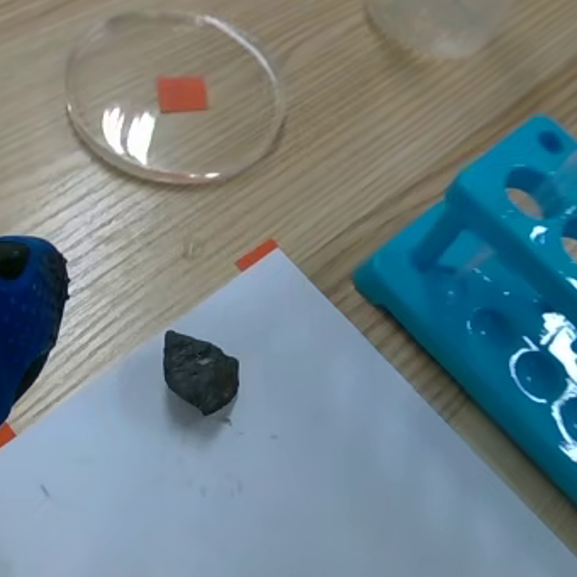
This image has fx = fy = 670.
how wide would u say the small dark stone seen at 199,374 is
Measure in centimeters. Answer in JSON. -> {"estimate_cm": 1.9}
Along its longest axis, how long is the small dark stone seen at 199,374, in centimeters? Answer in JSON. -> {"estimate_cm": 2.7}
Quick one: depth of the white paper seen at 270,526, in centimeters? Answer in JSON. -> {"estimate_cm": 20.7}
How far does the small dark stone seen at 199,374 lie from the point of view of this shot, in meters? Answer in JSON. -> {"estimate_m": 0.209}
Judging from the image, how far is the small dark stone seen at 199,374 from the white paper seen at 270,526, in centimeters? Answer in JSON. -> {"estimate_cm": 5.2}
